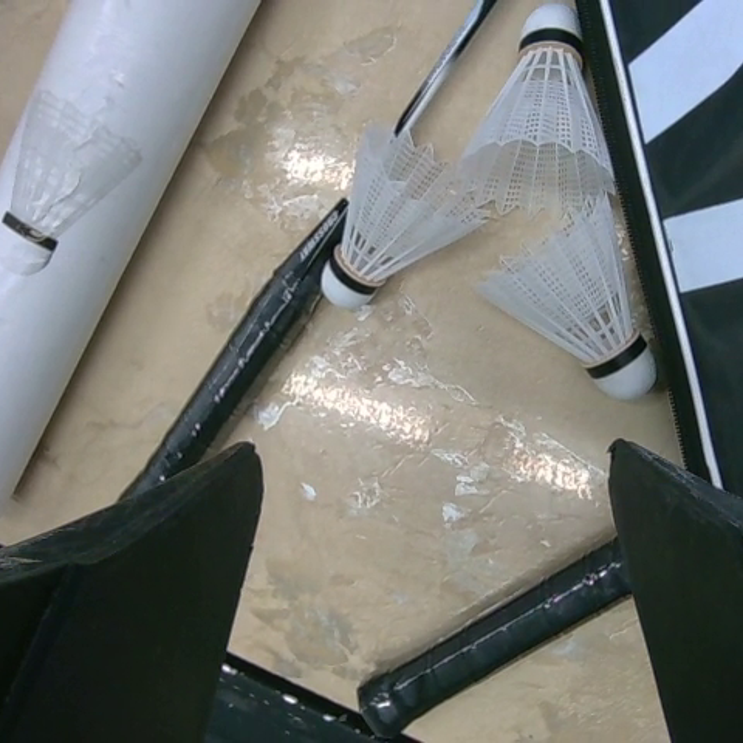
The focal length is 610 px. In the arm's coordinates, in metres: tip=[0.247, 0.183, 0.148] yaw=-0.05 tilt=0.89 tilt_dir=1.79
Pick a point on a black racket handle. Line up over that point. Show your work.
Black racket handle: pixel (404, 692)
Spot straight below the gripper: (530, 410)
Gap right in the picture ≈ -0.054 m
Gap up in the picture ≈ -0.132 m
Picture right, in the arm's axes = (cos(yaw), sin(yaw)) = (cos(-0.05), sin(-0.05)) = (0.999, -0.050)
Picture up, in the arm's axes = (-sin(yaw), cos(yaw)) = (0.050, 0.999)
Move = gap right × picture right + gap up × picture up = -0.054 × (0.999, -0.050) + (-0.132) × (0.050, 0.999) = (-0.061, -0.129) m
Target = tip + move = (0.247, 0.183) + (-0.061, -0.129) = (0.186, 0.054) m
Length of the move = √((-0.061)² + (-0.129)²) = 0.143 m
Lined up already (within 0.02 m)? 0.143 ≥ 0.02, so no
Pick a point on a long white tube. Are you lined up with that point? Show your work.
Long white tube: pixel (136, 65)
Spot straight below the gripper: (530, 410)
Gap right in the picture ≈ -0.159 m
Gap up in the picture ≈ 0.151 m
Picture right, in the arm's axes = (cos(yaw), sin(yaw)) = (cos(-0.05), sin(-0.05)) = (0.999, -0.050)
Picture up, in the arm's axes = (-sin(yaw), cos(yaw)) = (0.050, 0.999)
Move = gap right × picture right + gap up × picture up = -0.159 × (0.999, -0.050) + 0.151 × (0.050, 0.999) = (-0.151, 0.159) m
Target = tip + move = (0.247, 0.183) + (-0.151, 0.159) = (0.096, 0.342) m
Length of the move = √((-0.151)² + 0.159²) = 0.219 m
Lined up (within 0.02 m)? 0.219 ≥ 0.02, so no
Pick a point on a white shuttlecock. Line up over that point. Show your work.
White shuttlecock: pixel (412, 208)
Spot straight below the gripper: (530, 410)
Gap right in the picture ≈ -0.035 m
Gap up in the picture ≈ 0.080 m
Picture right, in the arm's axes = (cos(yaw), sin(yaw)) = (cos(-0.05), sin(-0.05)) = (0.999, -0.050)
Picture up, in the arm's axes = (-sin(yaw), cos(yaw)) = (0.050, 0.999)
Move = gap right × picture right + gap up × picture up = -0.035 × (0.999, -0.050) + 0.080 × (0.050, 0.999) = (-0.031, 0.082) m
Target = tip + move = (0.247, 0.183) + (-0.031, 0.082) = (0.216, 0.265) m
Length of the move = √((-0.031)² + 0.082²) = 0.088 m
Lined up already (within 0.02 m)? 0.088 ≥ 0.02, so no
